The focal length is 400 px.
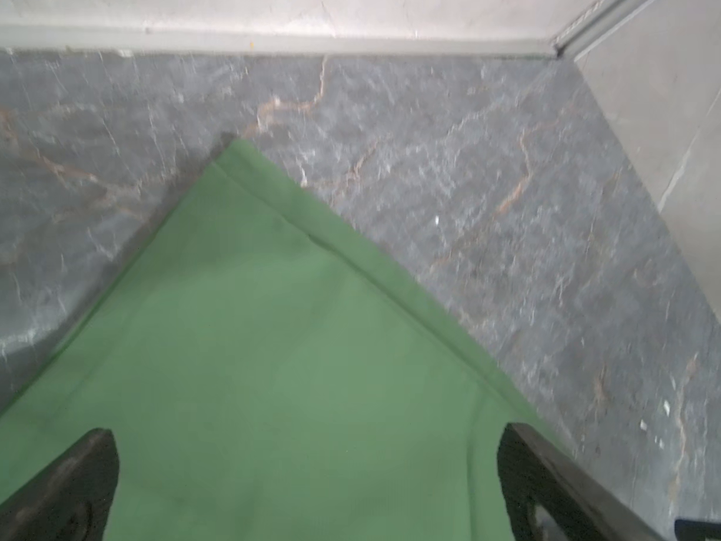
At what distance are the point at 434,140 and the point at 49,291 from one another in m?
0.32

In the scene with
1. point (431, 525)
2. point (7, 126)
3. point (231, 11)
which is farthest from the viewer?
point (231, 11)

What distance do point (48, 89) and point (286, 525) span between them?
0.27m

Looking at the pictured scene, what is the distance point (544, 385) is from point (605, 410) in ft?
0.24

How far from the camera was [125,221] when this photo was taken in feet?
0.70

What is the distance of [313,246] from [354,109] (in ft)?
0.43

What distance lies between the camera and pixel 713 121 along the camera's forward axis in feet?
1.75

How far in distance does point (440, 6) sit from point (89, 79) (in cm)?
34.8

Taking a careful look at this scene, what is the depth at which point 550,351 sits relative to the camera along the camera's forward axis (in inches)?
14.49

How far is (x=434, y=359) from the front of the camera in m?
0.30

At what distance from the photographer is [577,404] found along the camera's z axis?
1.202ft

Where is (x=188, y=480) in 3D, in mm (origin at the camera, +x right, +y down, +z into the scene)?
(-88, 99, 200)

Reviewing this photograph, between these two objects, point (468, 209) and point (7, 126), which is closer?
point (7, 126)

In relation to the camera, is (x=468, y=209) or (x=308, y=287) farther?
(x=468, y=209)

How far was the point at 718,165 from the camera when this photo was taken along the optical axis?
0.54 meters

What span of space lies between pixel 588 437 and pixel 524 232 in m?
0.17

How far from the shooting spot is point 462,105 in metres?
0.41

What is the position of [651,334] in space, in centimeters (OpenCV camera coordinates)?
(29.4, 5.8, 45.6)

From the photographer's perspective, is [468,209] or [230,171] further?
[468,209]

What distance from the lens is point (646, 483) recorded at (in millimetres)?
382

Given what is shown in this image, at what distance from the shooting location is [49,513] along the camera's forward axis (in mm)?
67

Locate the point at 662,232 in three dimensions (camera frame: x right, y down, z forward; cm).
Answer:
(36.8, -4.8, 54.0)

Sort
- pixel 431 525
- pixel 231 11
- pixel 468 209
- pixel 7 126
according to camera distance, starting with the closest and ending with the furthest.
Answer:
pixel 7 126 < pixel 431 525 < pixel 231 11 < pixel 468 209
